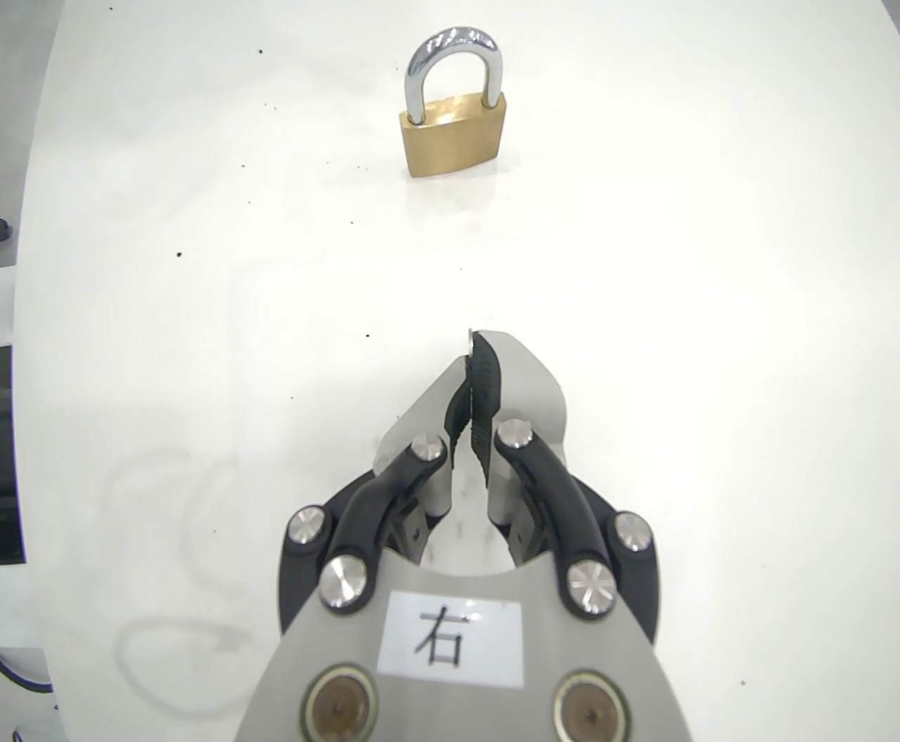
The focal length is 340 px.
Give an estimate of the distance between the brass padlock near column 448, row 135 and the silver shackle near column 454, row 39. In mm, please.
38 mm.
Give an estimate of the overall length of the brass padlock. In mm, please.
58 mm.
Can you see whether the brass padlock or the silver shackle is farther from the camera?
The brass padlock.
